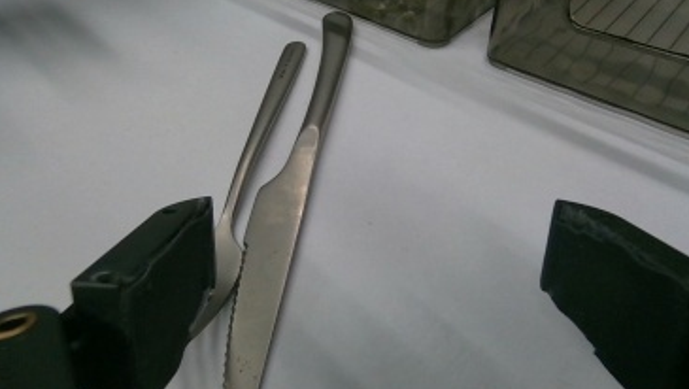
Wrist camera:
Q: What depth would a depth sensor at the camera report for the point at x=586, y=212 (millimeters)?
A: 83 mm
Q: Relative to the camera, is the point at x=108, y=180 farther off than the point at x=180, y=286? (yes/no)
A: yes
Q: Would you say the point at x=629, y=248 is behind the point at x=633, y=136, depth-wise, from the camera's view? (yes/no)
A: no
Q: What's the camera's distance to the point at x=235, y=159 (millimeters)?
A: 181 mm
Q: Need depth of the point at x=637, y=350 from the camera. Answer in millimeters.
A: 70 mm
